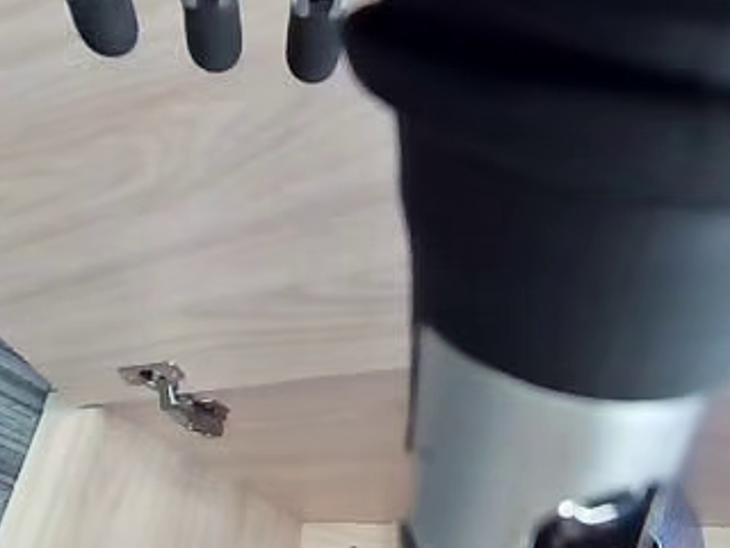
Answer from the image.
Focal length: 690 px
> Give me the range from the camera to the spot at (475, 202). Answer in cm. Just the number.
6.3
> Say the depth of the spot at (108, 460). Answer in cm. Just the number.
60.5
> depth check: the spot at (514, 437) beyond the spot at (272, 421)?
No
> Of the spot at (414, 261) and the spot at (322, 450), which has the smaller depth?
spot at (414, 261)
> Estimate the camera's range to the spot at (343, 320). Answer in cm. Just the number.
42.0
